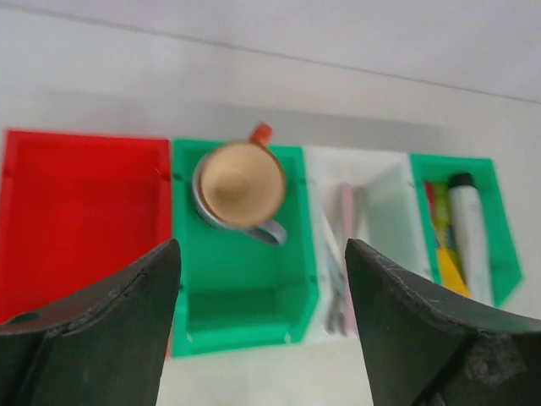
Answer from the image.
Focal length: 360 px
1. How far back from the point at <84, 353> is the point at <138, 276> along the optical axis (cm)?
3.2
2. How far back from the point at <334, 259> is the point at <445, 128> along the optical axis (cm)?
15.6
3. How far back from the point at <88, 205> is the point at <291, 117> along the optical axis (cm)?
10.2
